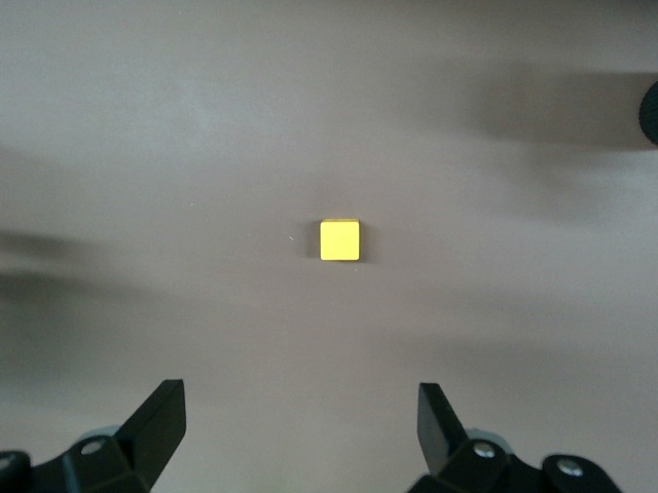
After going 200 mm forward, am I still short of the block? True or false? True
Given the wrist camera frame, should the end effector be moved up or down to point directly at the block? up
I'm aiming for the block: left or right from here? right
